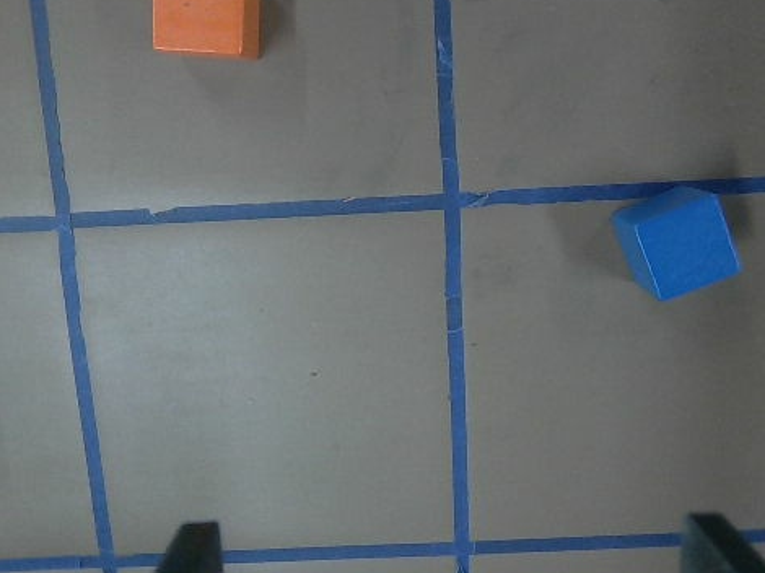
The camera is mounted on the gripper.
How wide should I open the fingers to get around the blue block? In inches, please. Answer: 2.2 inches.
